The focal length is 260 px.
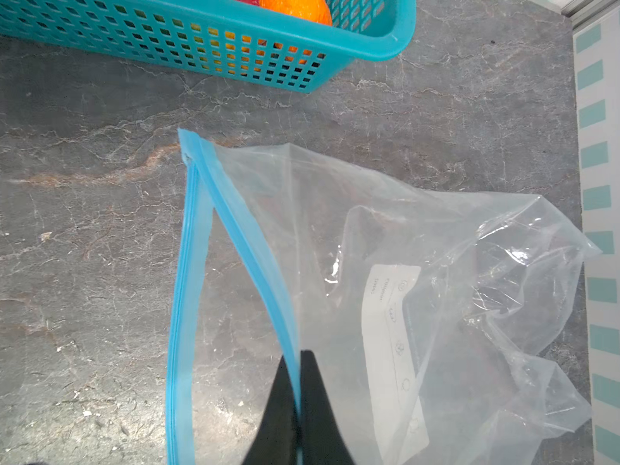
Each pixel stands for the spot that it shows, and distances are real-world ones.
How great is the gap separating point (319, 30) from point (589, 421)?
19.30 inches

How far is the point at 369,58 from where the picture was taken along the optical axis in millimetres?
160

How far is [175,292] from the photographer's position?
207mm

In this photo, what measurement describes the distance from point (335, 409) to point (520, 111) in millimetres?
402

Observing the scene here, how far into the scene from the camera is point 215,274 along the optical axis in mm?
221

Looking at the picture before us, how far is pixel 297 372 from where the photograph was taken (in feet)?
0.270

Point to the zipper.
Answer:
(240, 241)

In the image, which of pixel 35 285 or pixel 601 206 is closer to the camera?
pixel 35 285

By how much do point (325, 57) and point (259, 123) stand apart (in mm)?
85

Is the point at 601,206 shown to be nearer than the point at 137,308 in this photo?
No

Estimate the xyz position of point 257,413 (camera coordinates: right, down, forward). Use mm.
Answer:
(-44, 142, 223)

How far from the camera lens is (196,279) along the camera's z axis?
21.6cm

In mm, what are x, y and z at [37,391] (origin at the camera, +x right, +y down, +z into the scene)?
(-195, 106, 181)

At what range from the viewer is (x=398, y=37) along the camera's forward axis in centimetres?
16.5

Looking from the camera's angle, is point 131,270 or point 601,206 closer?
point 131,270

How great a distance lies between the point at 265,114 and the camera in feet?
0.801

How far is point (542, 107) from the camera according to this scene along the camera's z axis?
0.357 meters

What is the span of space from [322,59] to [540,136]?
335 mm
